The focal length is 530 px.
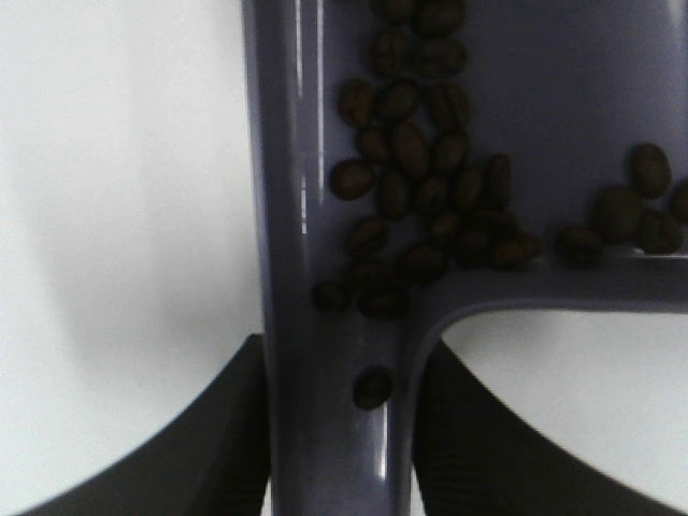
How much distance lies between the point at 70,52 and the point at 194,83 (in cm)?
2.8

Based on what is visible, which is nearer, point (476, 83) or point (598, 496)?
point (598, 496)

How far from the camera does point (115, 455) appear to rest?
154 mm

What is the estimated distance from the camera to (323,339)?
13.6 cm

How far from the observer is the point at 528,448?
0.247 feet

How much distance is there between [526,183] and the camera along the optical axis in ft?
0.420

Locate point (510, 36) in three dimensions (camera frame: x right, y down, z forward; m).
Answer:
(0.038, -0.044, 0.120)

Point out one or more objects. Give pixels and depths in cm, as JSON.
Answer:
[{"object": "coffee bean", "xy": [410, 151], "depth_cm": 12.2}]

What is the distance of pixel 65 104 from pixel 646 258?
0.140 m

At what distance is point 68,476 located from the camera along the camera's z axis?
157mm

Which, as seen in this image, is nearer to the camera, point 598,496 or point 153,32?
point 598,496

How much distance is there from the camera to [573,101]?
0.124 m

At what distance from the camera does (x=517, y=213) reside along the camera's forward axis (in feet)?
0.424

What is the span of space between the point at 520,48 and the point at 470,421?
83 mm

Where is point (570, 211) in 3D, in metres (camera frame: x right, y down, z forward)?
(0.055, -0.006, 0.129)

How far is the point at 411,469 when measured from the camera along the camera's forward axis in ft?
0.466
